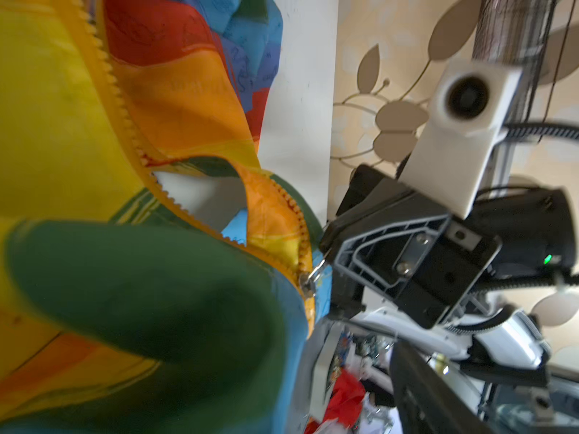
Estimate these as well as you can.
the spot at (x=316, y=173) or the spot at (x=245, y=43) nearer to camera spot at (x=245, y=43)
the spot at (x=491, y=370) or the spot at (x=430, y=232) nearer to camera spot at (x=430, y=232)
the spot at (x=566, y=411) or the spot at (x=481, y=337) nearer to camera spot at (x=481, y=337)
